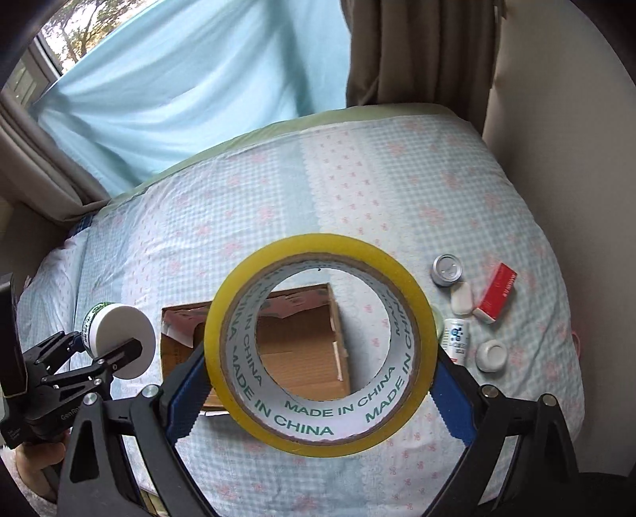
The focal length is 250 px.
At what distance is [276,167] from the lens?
22.92 inches

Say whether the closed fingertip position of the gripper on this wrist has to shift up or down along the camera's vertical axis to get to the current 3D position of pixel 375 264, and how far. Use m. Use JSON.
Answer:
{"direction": "up", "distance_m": 0.039}

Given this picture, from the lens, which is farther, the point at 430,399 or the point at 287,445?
the point at 430,399

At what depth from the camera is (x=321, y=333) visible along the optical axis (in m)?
0.42

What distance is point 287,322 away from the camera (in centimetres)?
43.8

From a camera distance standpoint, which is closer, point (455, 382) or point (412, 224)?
point (455, 382)

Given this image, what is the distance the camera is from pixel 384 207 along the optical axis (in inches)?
19.19

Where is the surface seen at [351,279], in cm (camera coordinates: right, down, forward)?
(6.1, 1.4, 45.0)

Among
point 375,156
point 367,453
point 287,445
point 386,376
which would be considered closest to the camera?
point 287,445

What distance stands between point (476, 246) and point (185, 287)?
64.2cm

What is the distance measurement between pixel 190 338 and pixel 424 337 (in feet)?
1.50

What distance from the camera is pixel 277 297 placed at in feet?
1.22

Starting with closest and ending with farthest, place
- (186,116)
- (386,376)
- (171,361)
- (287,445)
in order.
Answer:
(287,445) → (386,376) → (171,361) → (186,116)

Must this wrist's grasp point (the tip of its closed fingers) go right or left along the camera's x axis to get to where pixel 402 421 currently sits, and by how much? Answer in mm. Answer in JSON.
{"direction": "right", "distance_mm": 35}

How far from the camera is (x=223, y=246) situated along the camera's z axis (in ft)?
1.72

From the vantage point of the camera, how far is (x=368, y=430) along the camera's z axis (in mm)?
86

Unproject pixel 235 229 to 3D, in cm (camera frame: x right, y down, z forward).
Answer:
(-19.2, -9.9, 53.4)

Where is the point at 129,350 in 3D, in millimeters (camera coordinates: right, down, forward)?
(-159, 66, 152)

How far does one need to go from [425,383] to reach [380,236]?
0.41 meters

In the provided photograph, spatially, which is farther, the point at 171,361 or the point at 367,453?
the point at 171,361

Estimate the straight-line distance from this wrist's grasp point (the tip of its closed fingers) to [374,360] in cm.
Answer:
30.4

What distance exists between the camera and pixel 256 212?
0.54 metres

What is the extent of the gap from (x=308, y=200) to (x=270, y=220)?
0.10 metres

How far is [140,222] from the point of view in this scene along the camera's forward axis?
0.62 metres

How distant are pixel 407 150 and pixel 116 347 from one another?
2.180 ft

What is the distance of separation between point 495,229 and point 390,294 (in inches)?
19.42

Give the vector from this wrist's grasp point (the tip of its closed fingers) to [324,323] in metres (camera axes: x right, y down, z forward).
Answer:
(0.010, 0.054, 0.298)
